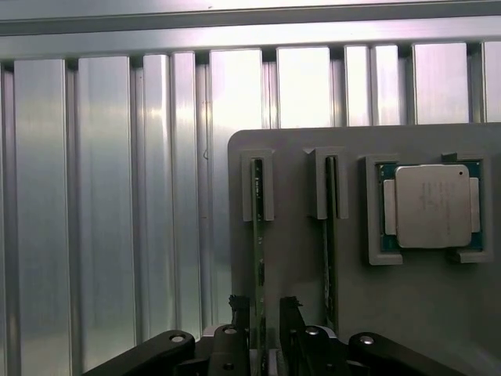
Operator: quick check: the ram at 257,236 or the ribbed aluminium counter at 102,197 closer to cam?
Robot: the ram
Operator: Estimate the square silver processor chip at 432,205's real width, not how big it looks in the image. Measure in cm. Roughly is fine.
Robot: 4 cm
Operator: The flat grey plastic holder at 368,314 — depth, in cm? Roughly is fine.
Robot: 17 cm
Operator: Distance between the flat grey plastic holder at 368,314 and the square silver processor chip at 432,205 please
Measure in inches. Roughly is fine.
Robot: 3 in
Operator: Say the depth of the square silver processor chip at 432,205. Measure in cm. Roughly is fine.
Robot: 16 cm
